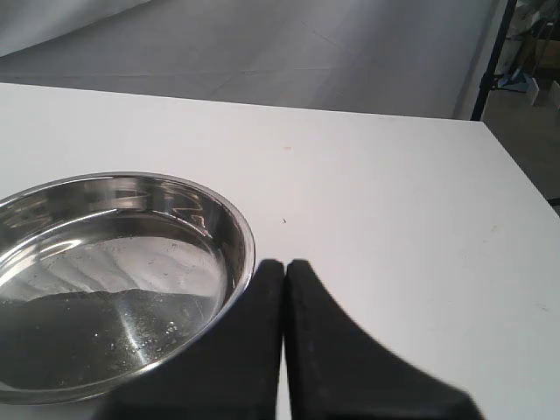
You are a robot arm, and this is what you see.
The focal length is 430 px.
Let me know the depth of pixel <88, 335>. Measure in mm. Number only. 299
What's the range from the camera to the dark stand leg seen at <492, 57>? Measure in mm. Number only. 1019
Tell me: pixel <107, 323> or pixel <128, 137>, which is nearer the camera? pixel <107, 323>
